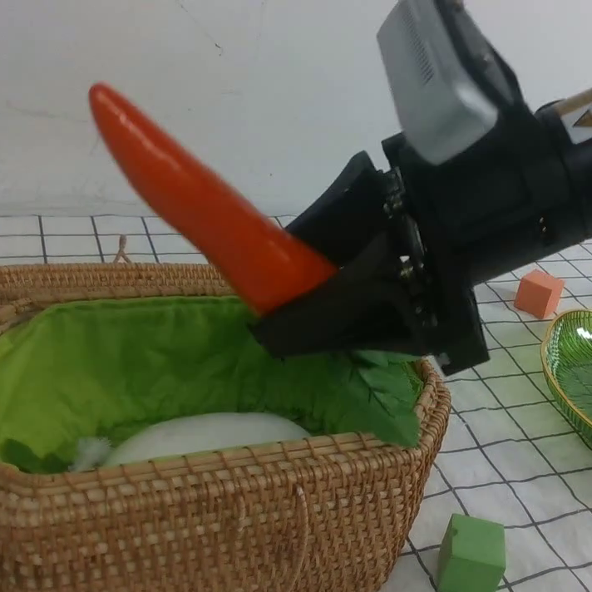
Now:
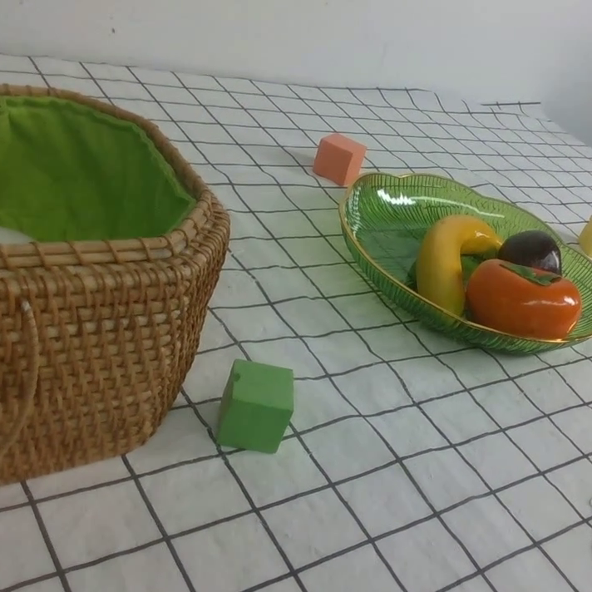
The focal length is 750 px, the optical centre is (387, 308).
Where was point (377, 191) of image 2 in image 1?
[577, 329]
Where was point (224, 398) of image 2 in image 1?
[443, 548]
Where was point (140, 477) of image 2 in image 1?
out of view
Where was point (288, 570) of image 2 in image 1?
out of view
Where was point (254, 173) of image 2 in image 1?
hidden
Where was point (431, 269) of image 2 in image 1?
out of view
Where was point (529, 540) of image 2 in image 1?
out of view
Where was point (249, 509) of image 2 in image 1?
out of view
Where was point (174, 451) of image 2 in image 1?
out of view
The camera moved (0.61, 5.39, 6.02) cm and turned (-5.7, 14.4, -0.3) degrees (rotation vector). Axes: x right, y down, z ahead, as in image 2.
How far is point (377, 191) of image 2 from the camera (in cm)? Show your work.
Match in image 1: (577, 329)
Lens distortion: small
Without the rotation = (577, 329) rotated by (5.7, -14.4, 0.3) degrees = (385, 255)
Parallax in y = 255 − 191 = 64 px
Pixels from centre = 255 − 308 = -53 px
Depth = (focal length × move down − pixels from centre × move ahead) ÷ parallax = (750 × 5.39 − (-53) × 6.02) ÷ 64 = (4042.5 − (-319.06)) ÷ 64 = 4361.56 ÷ 64 = 68.1 cm
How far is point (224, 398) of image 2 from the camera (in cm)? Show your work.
Match in image 1: (443, 548)
Lens distortion: small
Without the rotation = (443, 548) rotated by (5.7, -14.4, 0.3) degrees = (253, 470)
Parallax in y = 470 − 398 = 72 px
Pixels from centre = 470 − 308 = 162 px
Depth = (focal length × move down − pixels from centre × move ahead) ÷ parallax = (750 × 5.39 − 162 × 6.02) ÷ 72 = (4042.5 − 975.24) ÷ 72 = 3067.26 ÷ 72 = 42.6 cm
